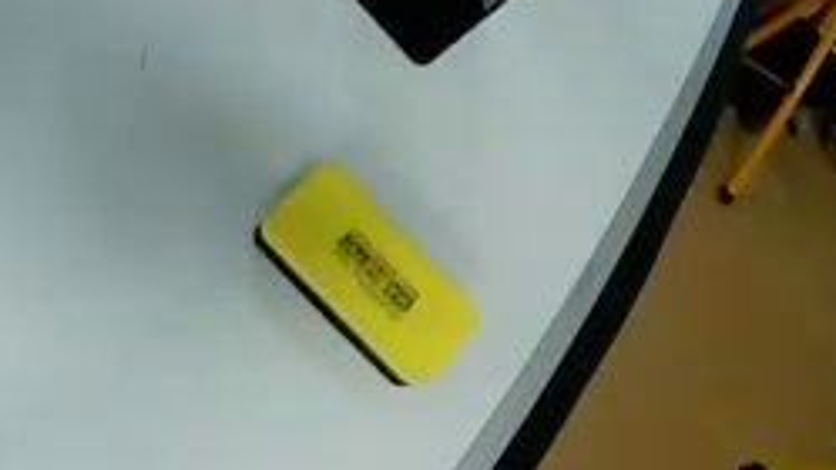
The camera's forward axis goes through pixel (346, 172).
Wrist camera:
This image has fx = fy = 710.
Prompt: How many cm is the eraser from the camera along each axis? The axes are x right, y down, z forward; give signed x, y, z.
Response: [1.6, 5.1, 32.4]

